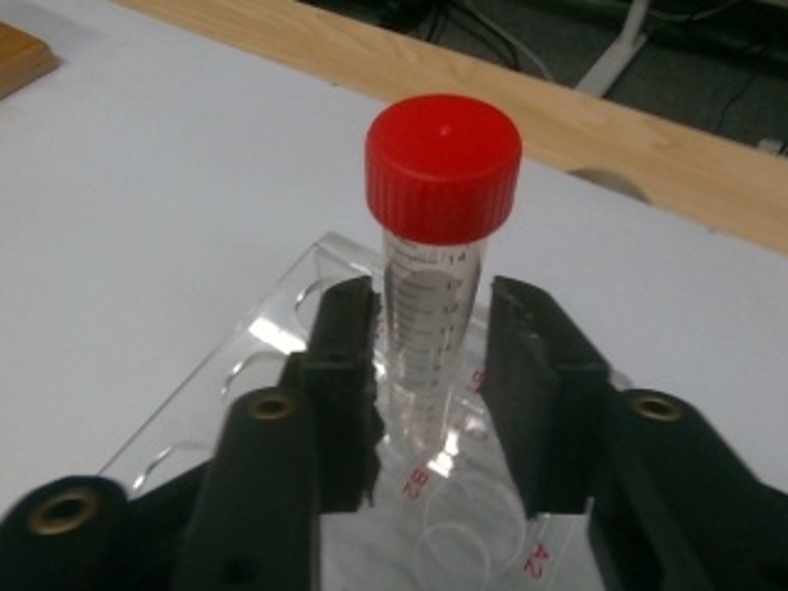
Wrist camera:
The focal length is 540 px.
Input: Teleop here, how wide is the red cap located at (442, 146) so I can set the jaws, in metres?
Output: about 0.016 m
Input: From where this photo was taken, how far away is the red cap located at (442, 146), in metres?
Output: about 0.057 m
